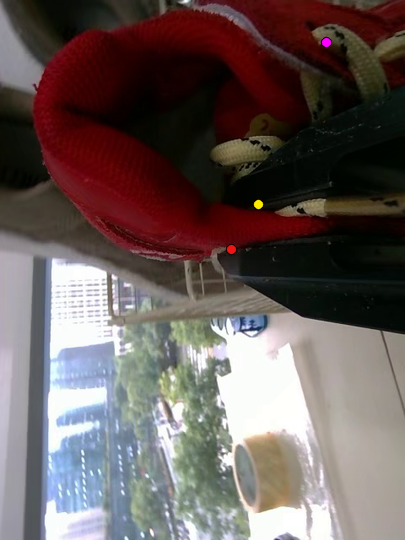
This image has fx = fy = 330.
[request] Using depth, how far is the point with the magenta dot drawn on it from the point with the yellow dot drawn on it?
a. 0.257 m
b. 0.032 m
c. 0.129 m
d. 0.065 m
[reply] b
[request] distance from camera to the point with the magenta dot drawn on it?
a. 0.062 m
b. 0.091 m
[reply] a
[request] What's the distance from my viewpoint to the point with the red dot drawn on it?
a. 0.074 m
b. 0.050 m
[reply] a
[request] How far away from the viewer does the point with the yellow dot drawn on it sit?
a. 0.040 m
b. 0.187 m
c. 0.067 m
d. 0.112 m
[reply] c
